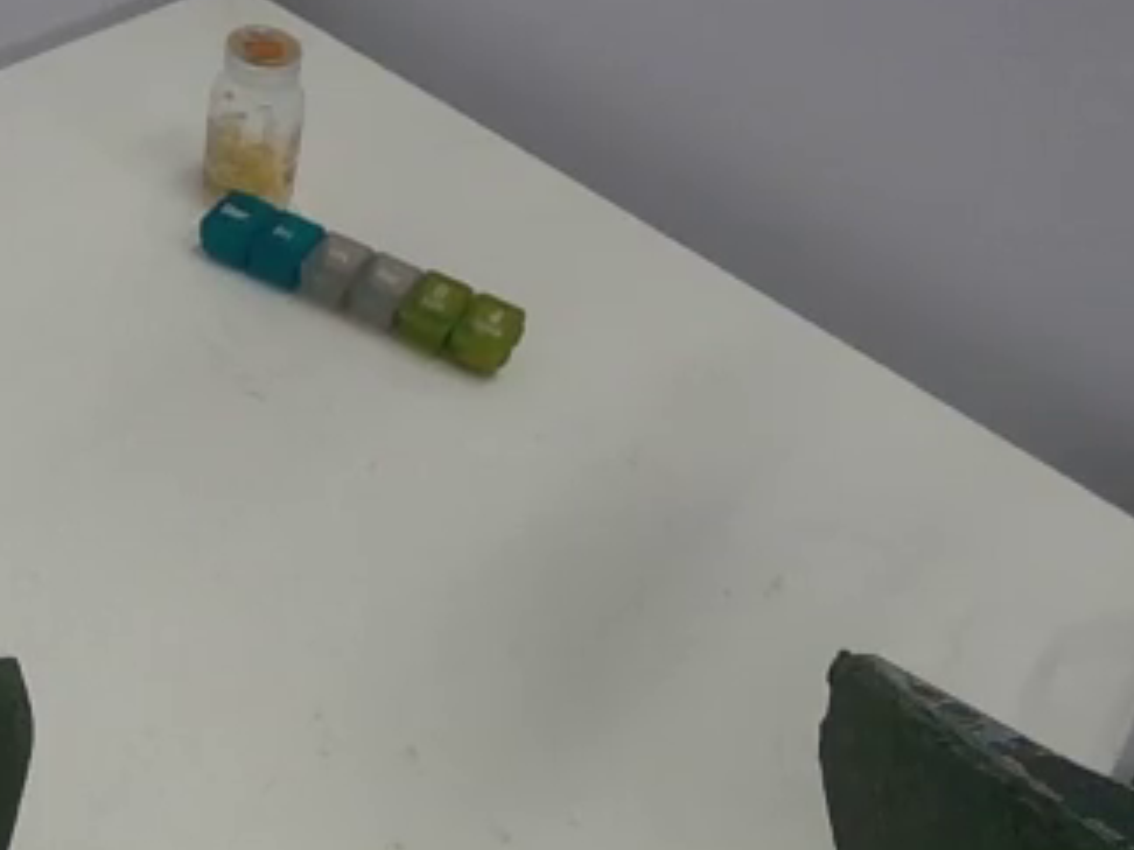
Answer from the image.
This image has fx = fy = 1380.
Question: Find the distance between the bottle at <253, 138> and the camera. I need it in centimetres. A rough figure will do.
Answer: That's 72 centimetres.

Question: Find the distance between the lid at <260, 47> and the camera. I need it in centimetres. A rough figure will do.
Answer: That's 70 centimetres.

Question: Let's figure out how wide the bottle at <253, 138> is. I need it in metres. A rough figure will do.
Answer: Maybe 0.05 metres.

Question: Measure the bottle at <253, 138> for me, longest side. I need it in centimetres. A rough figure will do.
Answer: 8 centimetres, roughly.

